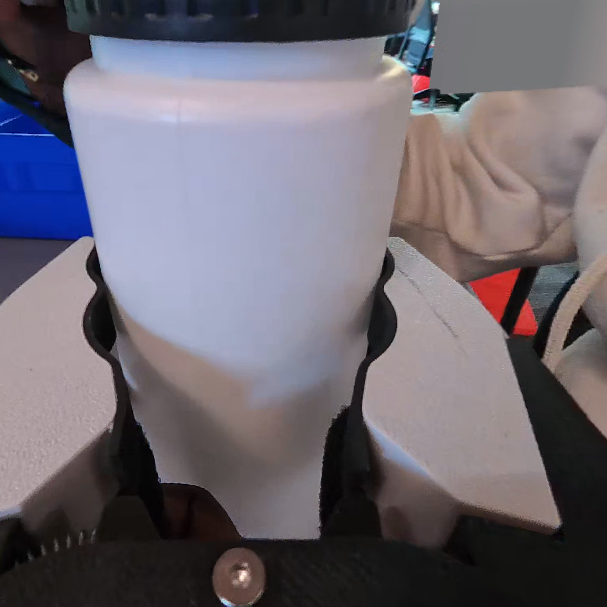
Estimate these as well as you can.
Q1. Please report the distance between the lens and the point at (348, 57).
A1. 6.9 centimetres

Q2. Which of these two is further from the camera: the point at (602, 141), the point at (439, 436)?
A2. The point at (602, 141)

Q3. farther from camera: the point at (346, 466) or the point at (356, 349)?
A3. The point at (356, 349)

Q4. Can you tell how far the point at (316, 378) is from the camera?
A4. 10.4 centimetres

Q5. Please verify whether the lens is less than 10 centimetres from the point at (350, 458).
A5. Yes

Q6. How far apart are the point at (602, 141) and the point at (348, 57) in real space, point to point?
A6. 22.7 centimetres

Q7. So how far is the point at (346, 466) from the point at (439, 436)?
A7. 1.9 centimetres

